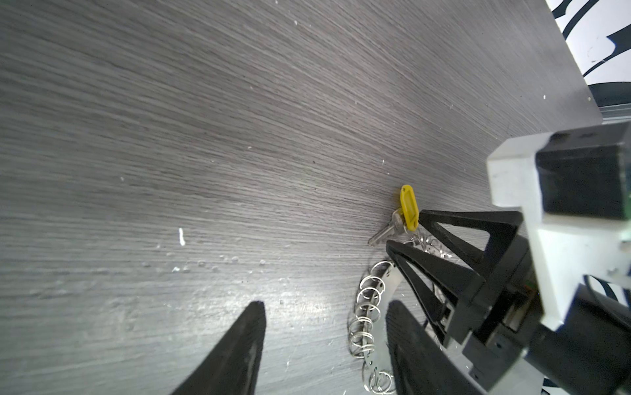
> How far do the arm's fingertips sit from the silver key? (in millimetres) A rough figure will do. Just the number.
146
